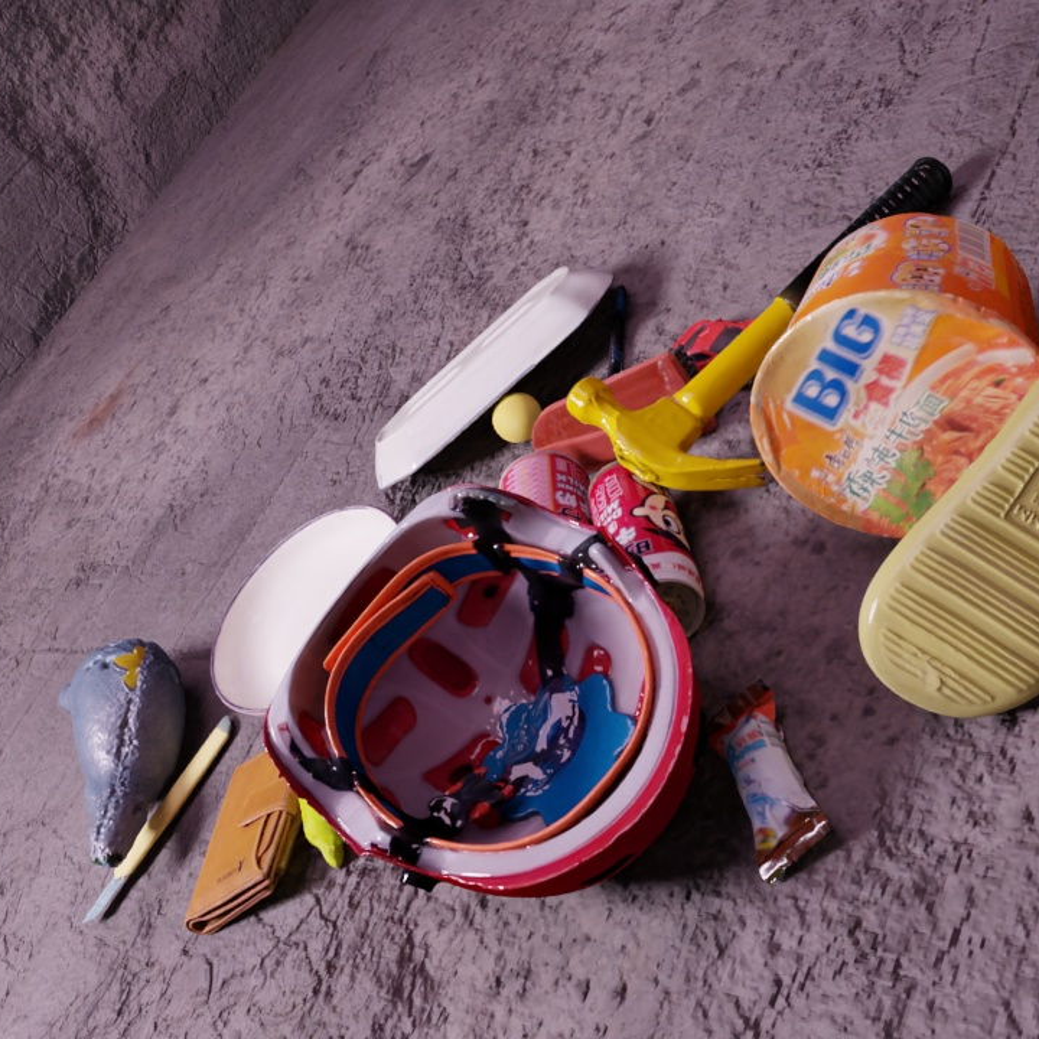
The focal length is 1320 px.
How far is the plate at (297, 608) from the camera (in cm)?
103.4
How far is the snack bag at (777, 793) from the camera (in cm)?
65.3
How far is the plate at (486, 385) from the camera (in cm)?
111.6
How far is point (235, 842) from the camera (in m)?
0.90
